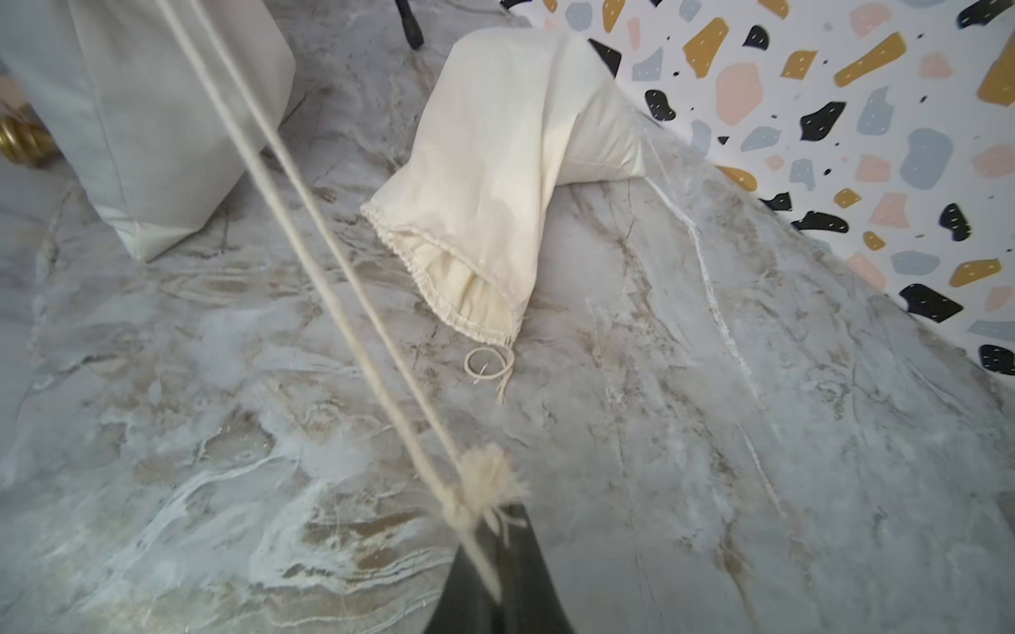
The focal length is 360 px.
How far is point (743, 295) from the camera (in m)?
0.360
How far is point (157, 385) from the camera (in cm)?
21.1
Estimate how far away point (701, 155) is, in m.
0.474
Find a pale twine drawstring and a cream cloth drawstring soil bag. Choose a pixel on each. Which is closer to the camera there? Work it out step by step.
Pale twine drawstring: pixel (488, 496), depth ≈ 8.9 cm
Cream cloth drawstring soil bag: pixel (526, 122), depth ≈ 26.4 cm
Depths: 8.9 < 26.4
Closer to the camera: pale twine drawstring
